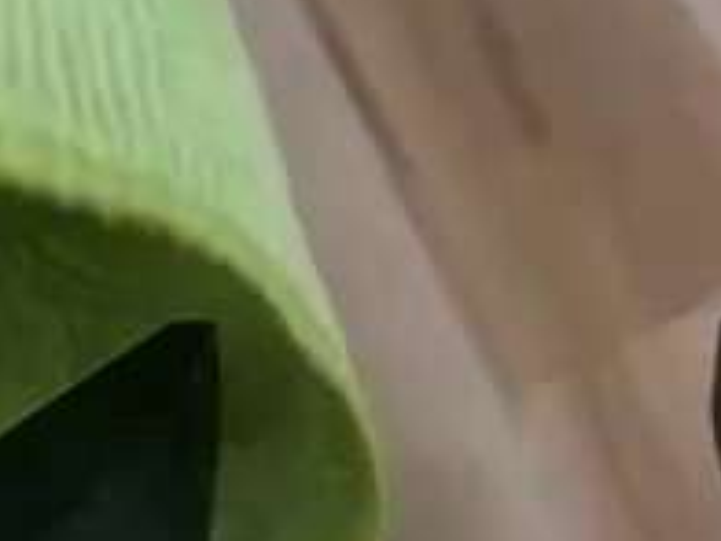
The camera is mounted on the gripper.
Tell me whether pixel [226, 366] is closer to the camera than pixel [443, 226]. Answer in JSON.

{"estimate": true}

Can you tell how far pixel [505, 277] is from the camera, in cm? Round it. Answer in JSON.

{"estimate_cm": 13}

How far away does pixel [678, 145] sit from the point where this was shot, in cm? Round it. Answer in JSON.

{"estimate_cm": 14}

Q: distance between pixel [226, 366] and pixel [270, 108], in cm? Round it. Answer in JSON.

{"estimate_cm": 4}

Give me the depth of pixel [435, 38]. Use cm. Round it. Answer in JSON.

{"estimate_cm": 14}

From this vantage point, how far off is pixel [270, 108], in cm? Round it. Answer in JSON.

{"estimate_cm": 14}

